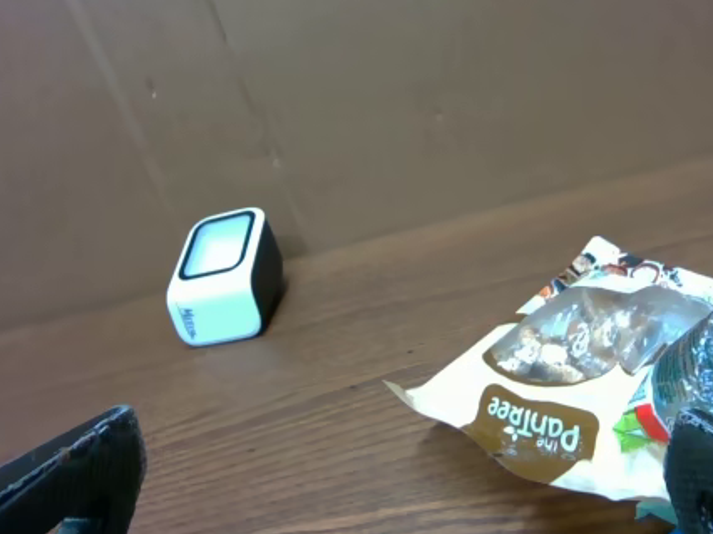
The side of the gripper that the packet at x=534, y=392 is on is the right.
The estimated depth of the packet at x=534, y=392 from the camera is 304 mm.
